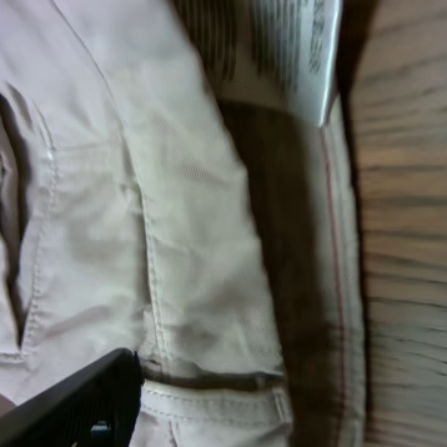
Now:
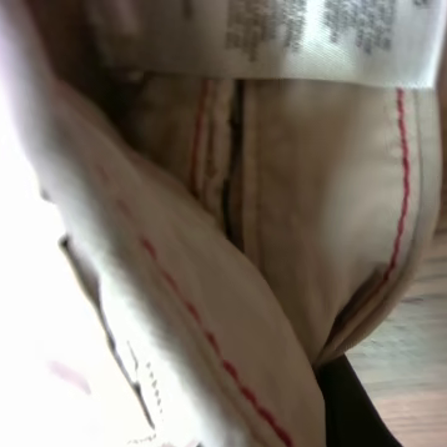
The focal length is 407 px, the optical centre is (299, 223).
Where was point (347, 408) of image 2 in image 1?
on the gripper
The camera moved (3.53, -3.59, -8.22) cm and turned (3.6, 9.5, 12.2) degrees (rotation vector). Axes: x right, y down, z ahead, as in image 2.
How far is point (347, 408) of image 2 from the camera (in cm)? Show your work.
In image 1: it moves with the camera, so can't triangulate
Depth by eye ≈ 6.4 cm
